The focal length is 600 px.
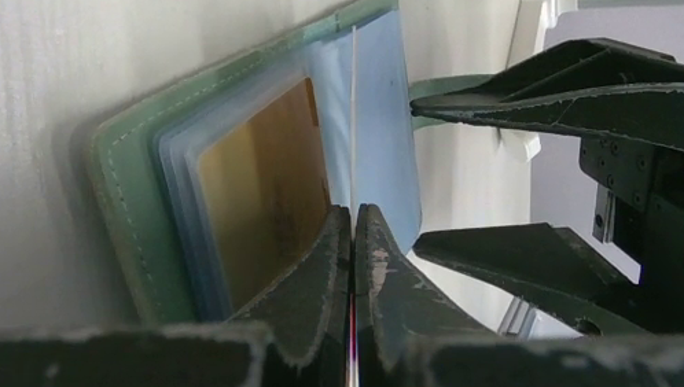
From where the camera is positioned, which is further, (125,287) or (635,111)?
(635,111)

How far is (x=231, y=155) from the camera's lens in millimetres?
118

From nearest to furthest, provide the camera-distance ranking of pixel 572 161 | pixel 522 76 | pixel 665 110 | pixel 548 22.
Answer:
pixel 665 110, pixel 522 76, pixel 548 22, pixel 572 161

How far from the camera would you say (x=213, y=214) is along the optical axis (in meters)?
0.115

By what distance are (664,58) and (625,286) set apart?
0.282 ft

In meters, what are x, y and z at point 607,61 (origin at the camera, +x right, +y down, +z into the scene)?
(0.102, -0.051, 0.219)

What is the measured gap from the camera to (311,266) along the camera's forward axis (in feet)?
0.340

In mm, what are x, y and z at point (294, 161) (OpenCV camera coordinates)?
(-11, -8, 144)

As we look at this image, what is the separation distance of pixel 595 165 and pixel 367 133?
0.123 m

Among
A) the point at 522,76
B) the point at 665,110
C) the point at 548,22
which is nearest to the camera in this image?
the point at 665,110

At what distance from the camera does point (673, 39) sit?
23.12 inches

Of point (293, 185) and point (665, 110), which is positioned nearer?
point (293, 185)

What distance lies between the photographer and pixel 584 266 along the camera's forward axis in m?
0.235

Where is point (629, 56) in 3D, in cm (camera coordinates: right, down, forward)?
(10.6, -5.0, 21.0)

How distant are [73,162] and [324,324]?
0.053 meters

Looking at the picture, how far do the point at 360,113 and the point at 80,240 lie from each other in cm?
9.5

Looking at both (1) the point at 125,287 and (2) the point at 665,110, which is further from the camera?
(2) the point at 665,110

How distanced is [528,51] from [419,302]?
16.32 inches

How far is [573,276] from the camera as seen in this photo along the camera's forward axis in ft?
0.754

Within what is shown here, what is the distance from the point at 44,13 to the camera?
0.092 meters

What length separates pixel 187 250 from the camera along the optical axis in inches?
4.54

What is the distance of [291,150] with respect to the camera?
141mm
